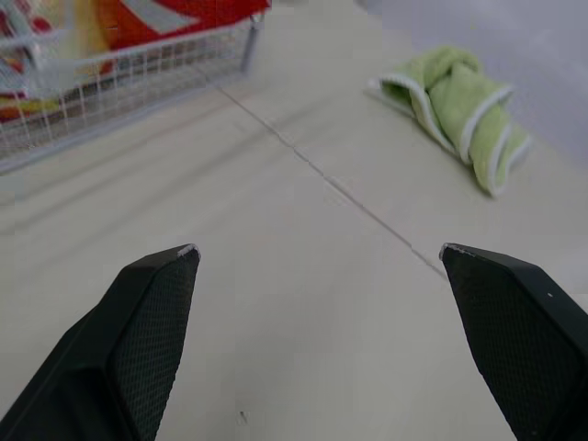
Q1. Camera distance of the spot at (470, 197)?
a. 1.012 metres
b. 0.367 metres
c. 0.221 metres
d. 0.610 metres
A1. b

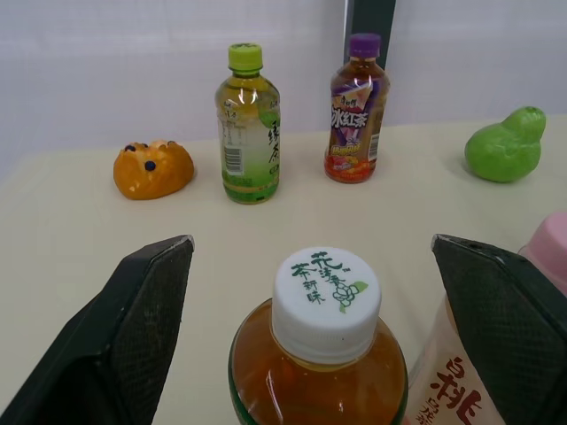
Q2. Camera distance of the white cap @ (327, 306)?
a. 0.086 metres
b. 0.048 metres
A2. a

